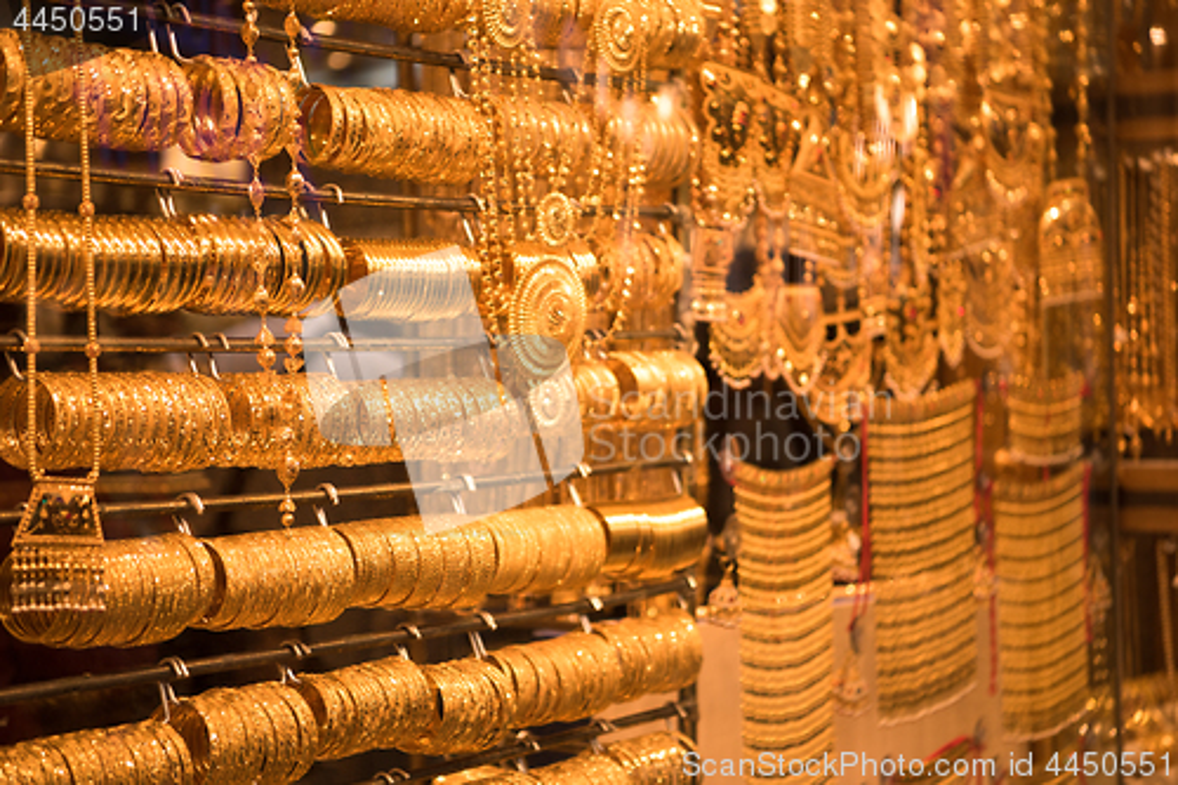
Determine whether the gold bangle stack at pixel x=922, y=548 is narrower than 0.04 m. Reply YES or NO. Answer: NO
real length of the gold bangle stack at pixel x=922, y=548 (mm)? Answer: 205
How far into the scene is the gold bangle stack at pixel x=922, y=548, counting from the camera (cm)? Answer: 116.3
